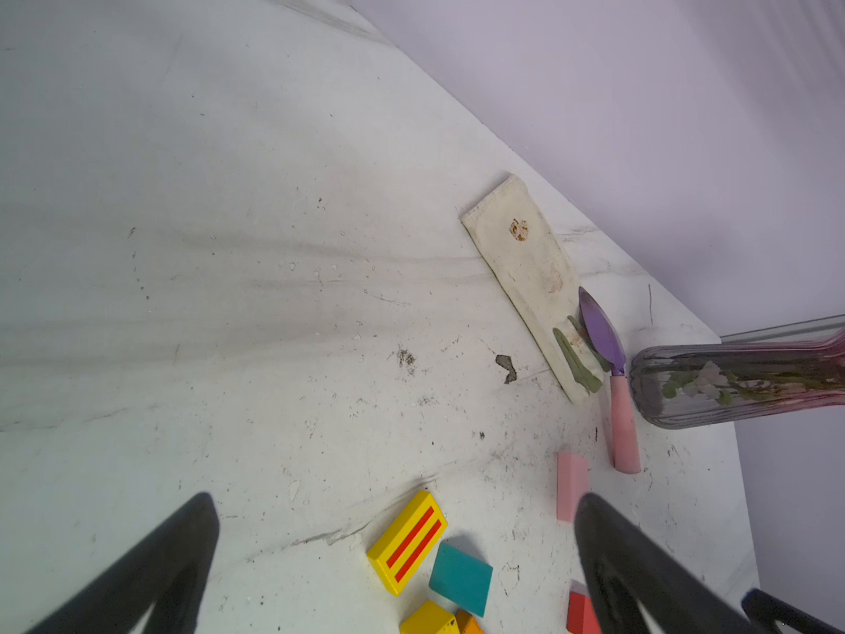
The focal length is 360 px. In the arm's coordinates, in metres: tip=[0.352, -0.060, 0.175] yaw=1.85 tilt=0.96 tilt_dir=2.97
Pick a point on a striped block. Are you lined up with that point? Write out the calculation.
Striped block: at (396, 556)
Spot straight below the gripper: (260, 485)
Offset right in the picture ~ 0.090 m
Offset up in the picture ~ -0.044 m
Picture right, in the arm's axes = (cos(yaw), sin(yaw)) = (cos(1.85), sin(1.85)) = (-0.276, 0.961)
Picture up, in the arm's axes = (-sin(yaw), cos(yaw)) = (-0.961, -0.276)
Move = offset right * picture right + offset up * picture up = 0.090 * (-0.276, 0.961) + (-0.044) * (-0.961, -0.276) = (0.017, 0.099) m
Goal = tip + move = (0.352, -0.060) + (0.017, 0.099) = (0.369, 0.039) m
Length of the move = sqrt(0.017**2 + 0.099**2) = 0.100 m
Lined up (within 0.02 m)? 0.100 >= 0.02, so no
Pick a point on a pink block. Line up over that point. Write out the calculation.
Pink block: at (573, 467)
Spot straight below the gripper: (260, 485)
Offset right in the picture ~ 0.295 m
Offset up in the picture ~ 0.004 m
Picture right, in the arm's axes = (cos(yaw), sin(yaw)) = (cos(1.85), sin(1.85)) = (-0.276, 0.961)
Picture up, in the arm's axes = (-sin(yaw), cos(yaw)) = (-0.961, -0.276)
Move = offset right * picture right + offset up * picture up = 0.295 * (-0.276, 0.961) + 0.004 * (-0.961, -0.276) = (-0.085, 0.282) m
Goal = tip + move = (0.352, -0.060) + (-0.085, 0.282) = (0.267, 0.222) m
Length of the move = sqrt((-0.085)**2 + 0.282**2) = 0.295 m
Already lined up (within 0.02 m)? 0.295 >= 0.02, so no
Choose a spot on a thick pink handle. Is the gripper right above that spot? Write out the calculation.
Thick pink handle: at (622, 410)
Spot straight below the gripper: (260, 485)
Offset right in the picture ~ 0.387 m
Offset up in the picture ~ 0.059 m
Picture right, in the arm's axes = (cos(yaw), sin(yaw)) = (cos(1.85), sin(1.85)) = (-0.276, 0.961)
Picture up, in the arm's axes = (-sin(yaw), cos(yaw)) = (-0.961, -0.276)
Move = offset right * picture right + offset up * picture up = 0.387 * (-0.276, 0.961) + 0.059 * (-0.961, -0.276) = (-0.164, 0.356) m
Goal = tip + move = (0.352, -0.060) + (-0.164, 0.356) = (0.188, 0.296) m
Length of the move = sqrt((-0.164)**2 + 0.356**2) = 0.392 m
Lined up (within 0.02 m)? 0.392 >= 0.02, so no
